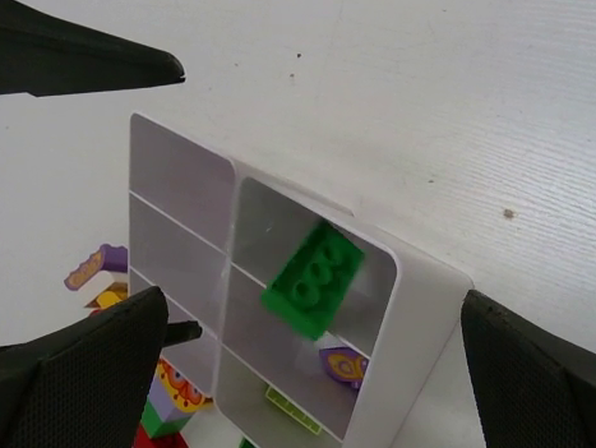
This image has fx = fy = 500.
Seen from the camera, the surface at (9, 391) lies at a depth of eight centimetres.
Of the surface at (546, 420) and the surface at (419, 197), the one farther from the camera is the surface at (419, 197).
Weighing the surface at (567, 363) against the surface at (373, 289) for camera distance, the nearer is the surface at (567, 363).
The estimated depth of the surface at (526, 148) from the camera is thirty centimetres.
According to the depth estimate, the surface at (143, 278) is thirty-five centimetres from the camera.
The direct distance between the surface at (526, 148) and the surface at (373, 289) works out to thirteen centimetres.
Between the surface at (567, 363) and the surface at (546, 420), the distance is one centimetre.
